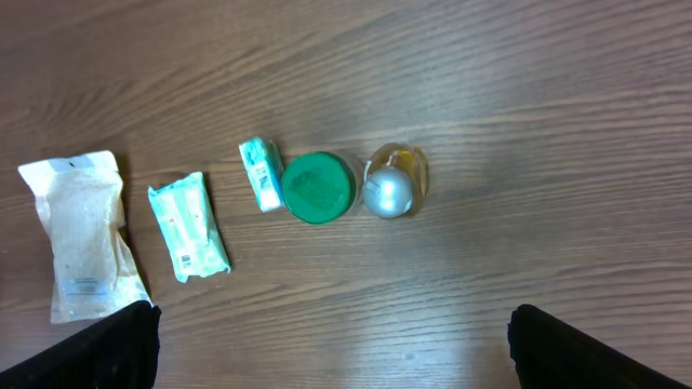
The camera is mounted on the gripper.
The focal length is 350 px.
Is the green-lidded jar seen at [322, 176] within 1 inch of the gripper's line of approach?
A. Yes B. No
B.

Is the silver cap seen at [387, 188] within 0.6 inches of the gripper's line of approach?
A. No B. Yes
A.

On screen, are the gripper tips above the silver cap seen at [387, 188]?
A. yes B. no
B.

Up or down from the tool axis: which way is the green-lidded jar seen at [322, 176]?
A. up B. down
B.

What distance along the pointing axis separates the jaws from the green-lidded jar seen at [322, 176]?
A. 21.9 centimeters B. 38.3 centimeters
A.

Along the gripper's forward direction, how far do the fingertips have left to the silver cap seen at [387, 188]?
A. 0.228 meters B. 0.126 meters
B.

